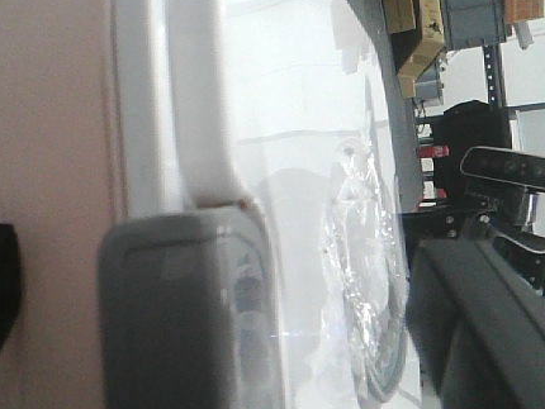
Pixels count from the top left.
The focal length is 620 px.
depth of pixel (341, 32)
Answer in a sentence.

The camera is 21.2 cm from pixel (341, 32).

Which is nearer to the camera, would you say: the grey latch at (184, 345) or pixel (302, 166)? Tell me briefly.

Should be the grey latch at (184, 345).

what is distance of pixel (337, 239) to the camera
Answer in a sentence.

It's about 16.6 cm away.

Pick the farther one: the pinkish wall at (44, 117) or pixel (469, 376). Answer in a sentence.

The more distant is the pinkish wall at (44, 117).

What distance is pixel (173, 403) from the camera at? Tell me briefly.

Close to 7.2 cm.

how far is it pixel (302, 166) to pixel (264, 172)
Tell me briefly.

~2.8 cm

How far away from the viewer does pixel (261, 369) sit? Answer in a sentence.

It's roughly 8.5 cm from the lens.

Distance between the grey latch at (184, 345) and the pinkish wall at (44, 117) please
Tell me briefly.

Close to 6.0 cm.

